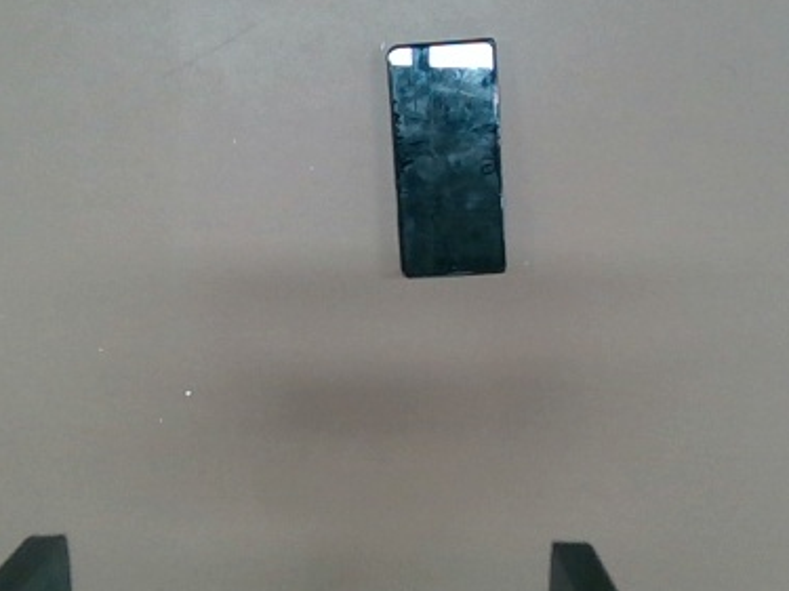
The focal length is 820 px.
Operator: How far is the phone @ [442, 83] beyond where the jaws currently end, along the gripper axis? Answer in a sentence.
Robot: The along-axis distance from the fingertips to the phone @ [442, 83] works out to 40 centimetres.
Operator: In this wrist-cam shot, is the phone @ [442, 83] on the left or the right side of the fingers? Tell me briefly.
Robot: Measured against the claw, the phone @ [442, 83] lies right.
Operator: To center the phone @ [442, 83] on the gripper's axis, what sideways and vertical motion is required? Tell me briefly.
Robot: Move the gripper 6 centimetres right and 14 centimetres up.
